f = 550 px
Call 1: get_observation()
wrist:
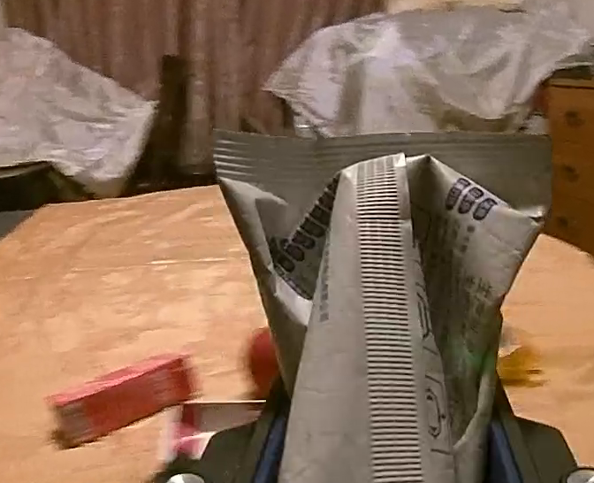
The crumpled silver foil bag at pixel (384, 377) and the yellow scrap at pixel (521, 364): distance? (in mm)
Just about 417 mm.
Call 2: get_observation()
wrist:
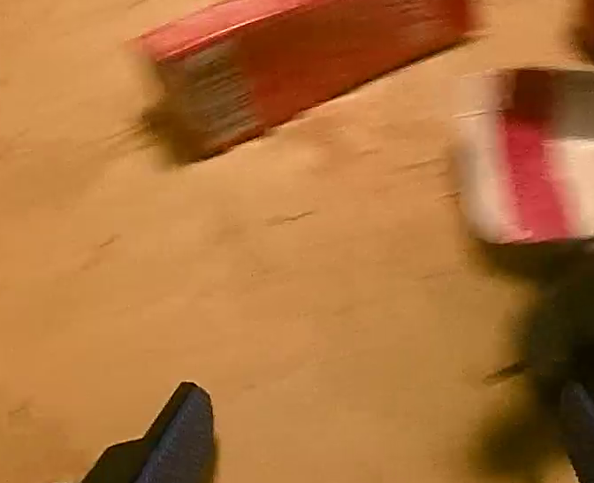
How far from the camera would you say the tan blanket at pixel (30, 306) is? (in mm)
That's 161 mm.
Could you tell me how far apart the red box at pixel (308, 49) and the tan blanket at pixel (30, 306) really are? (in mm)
They're about 128 mm apart.
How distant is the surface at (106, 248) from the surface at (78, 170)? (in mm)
Best guess: 44 mm.
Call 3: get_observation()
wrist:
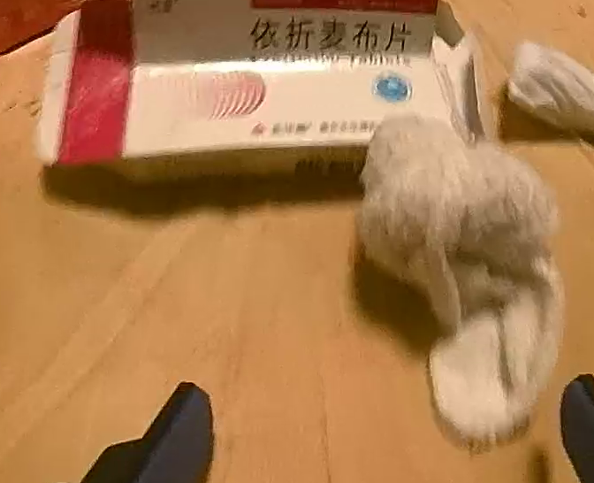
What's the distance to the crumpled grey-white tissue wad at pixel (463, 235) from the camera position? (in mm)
120 mm.
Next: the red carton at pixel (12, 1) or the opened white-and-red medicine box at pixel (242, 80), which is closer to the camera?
the opened white-and-red medicine box
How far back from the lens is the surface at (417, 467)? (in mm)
It's about 113 mm away.
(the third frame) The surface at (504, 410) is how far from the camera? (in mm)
116 mm from the camera.
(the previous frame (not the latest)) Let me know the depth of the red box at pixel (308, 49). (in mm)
That's 182 mm.
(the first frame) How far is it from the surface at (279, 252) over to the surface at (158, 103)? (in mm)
2282 mm
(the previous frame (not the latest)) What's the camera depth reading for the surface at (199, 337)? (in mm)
The surface at (199, 337) sits about 149 mm away.
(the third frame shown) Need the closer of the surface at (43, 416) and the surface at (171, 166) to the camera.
The surface at (43, 416) is the nearer one.
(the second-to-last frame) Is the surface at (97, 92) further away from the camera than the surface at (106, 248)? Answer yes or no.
yes
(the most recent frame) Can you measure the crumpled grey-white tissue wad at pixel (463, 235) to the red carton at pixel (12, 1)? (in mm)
It's about 198 mm.
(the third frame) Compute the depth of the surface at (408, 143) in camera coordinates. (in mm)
Estimated at 130 mm.
